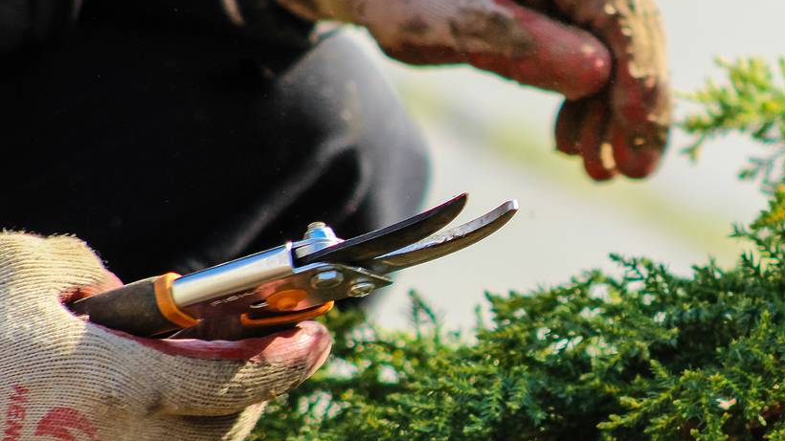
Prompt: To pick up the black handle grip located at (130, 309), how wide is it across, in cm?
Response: 1.9 cm.

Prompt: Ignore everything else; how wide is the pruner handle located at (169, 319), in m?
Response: 0.022 m.

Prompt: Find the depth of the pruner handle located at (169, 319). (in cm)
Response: 61.8 cm.

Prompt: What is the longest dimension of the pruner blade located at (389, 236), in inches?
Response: 2.5 in.

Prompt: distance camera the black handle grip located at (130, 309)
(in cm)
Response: 62.3 cm.

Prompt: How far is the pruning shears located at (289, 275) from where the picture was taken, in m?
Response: 0.602 m.

